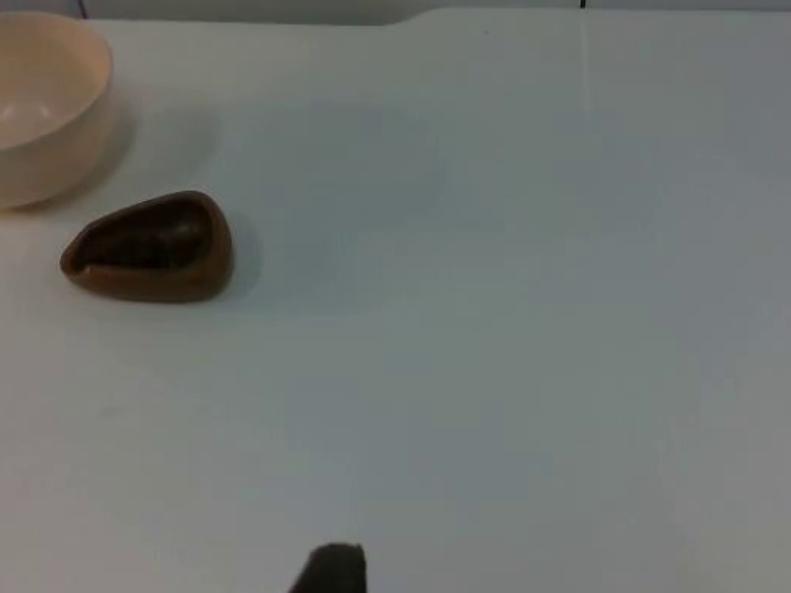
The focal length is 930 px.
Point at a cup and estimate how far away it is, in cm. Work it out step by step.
Location: (150, 249)
Edge pixels: (66, 246), (232, 246)
Span in pixels = 232 - 66 = 166 px
Physical span: about 9.2 cm
Depth = focal length * physical span / span in pixels = 930 * 9.2 / 166 = 51.5 cm
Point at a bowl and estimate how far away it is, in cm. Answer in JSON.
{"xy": [3, 99], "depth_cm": 62.6}
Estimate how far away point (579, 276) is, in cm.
53.9
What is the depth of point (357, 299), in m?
0.531
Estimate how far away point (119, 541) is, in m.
0.434
